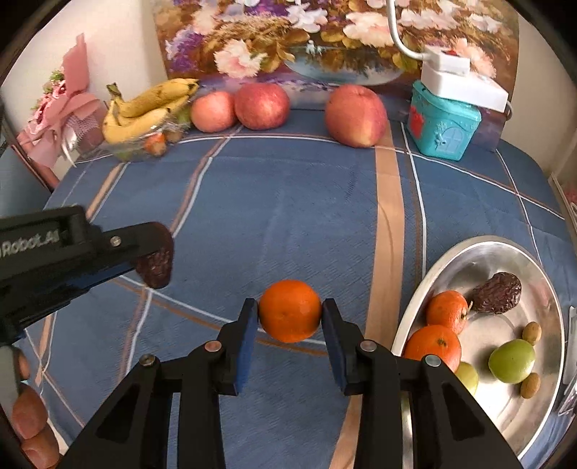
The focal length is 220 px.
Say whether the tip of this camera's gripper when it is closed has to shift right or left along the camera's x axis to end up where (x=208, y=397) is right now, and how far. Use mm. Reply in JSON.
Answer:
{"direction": "left", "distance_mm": 25}

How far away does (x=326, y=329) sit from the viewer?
10.7 centimetres

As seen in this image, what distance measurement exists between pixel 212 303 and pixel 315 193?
132 mm

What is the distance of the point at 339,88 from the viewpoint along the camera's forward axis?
0.649ft

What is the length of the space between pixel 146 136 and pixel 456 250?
15.18 inches

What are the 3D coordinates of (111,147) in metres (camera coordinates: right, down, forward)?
(-0.307, -0.175, 0.264)

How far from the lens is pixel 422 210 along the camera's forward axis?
6.92 inches

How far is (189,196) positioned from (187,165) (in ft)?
0.21

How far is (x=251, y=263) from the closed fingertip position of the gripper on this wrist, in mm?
63

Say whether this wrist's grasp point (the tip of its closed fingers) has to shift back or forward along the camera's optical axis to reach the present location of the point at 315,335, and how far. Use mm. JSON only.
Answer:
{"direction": "forward", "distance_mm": 18}

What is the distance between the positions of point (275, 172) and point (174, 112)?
0.20 meters

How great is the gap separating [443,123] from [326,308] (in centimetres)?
23.6

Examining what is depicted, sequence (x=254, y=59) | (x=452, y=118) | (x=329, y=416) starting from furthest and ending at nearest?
(x=254, y=59)
(x=452, y=118)
(x=329, y=416)

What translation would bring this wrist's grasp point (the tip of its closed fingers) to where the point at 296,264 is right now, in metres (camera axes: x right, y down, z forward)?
(0.006, -0.024, 0.043)

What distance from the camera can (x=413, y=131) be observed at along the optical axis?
22.8cm

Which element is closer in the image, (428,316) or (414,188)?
(428,316)

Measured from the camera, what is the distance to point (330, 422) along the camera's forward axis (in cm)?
11.6

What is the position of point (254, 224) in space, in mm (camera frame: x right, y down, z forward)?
(-30, -21, 194)

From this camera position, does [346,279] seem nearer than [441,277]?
No

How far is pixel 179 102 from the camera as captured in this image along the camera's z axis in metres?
0.26

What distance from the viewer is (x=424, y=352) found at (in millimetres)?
98

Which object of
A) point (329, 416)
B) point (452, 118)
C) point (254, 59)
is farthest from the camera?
point (254, 59)

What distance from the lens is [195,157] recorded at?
25.7 cm

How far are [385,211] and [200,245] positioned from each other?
170 mm

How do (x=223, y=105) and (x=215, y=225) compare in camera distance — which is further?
(x=223, y=105)

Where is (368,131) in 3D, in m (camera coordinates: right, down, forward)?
(0.087, -0.125, 0.203)

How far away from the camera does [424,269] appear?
0.15 meters
